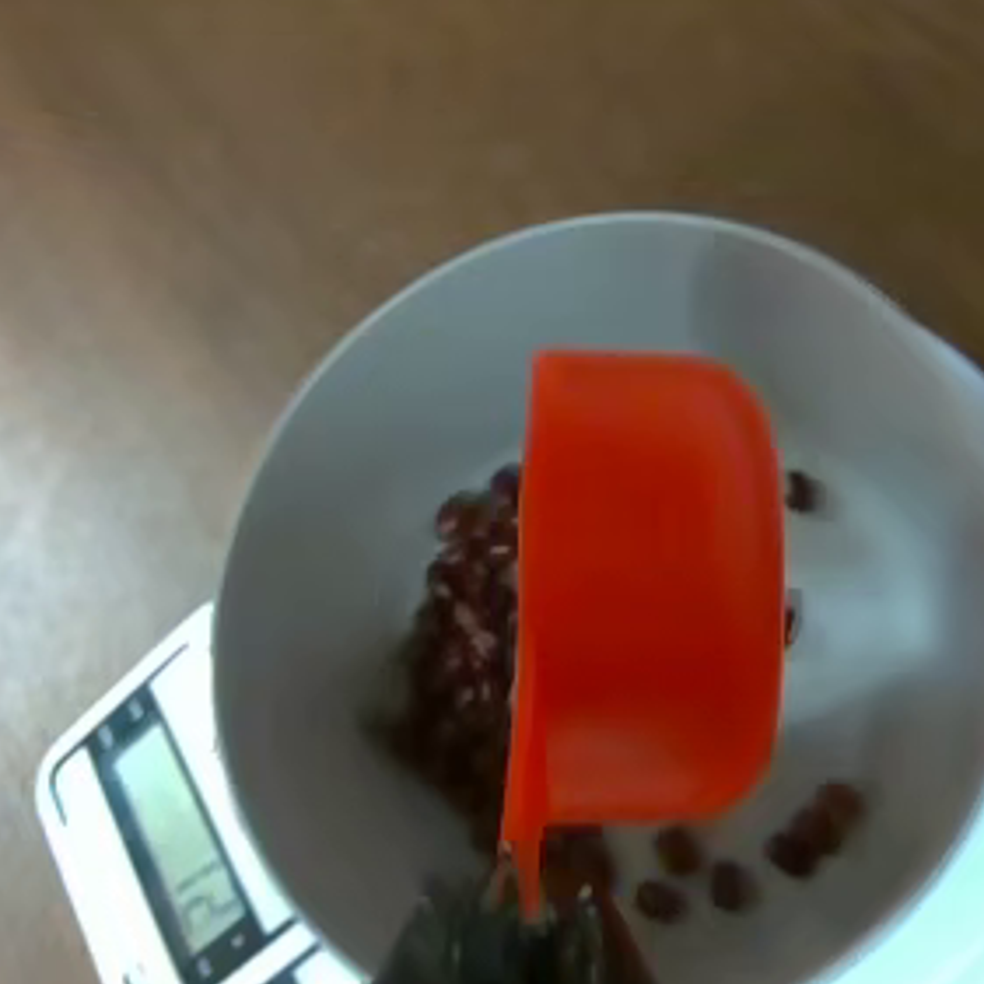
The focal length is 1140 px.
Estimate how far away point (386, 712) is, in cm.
20.0
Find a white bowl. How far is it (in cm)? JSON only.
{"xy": [660, 285], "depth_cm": 18.3}
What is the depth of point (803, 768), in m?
0.19
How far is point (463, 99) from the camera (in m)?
0.31
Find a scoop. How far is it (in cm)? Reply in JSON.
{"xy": [653, 583], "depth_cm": 10.0}
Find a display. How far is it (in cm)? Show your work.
Location: (183, 852)
Opposite edges: (132, 743), (220, 937)
Apparent size = √((220 − 132)² + (937 − 743)²) = 213 px
Physical size ≈ 5.0 cm
Depth = focal length × physical size ÷ apparent size = 1140 × 5.0 ÷ 213 = 26.8 cm
